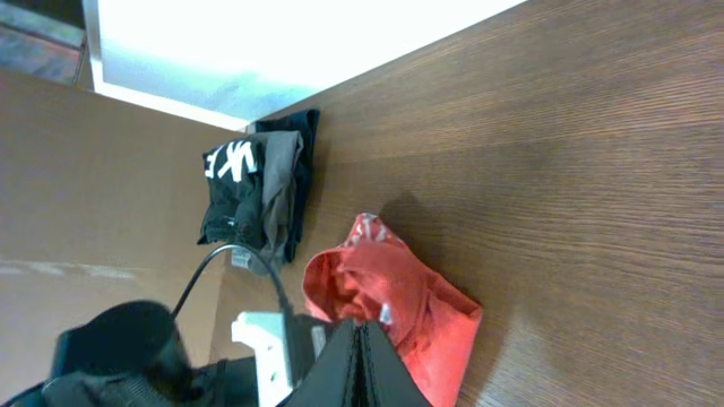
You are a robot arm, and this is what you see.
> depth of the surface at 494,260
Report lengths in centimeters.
34.9 centimeters.
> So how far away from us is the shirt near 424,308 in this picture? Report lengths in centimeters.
34.9 centimeters.
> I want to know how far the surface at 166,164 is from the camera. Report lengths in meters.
0.961 meters.
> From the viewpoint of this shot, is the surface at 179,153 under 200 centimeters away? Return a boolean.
True
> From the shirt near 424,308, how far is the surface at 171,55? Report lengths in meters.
0.613 meters.
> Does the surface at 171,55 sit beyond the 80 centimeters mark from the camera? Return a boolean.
False
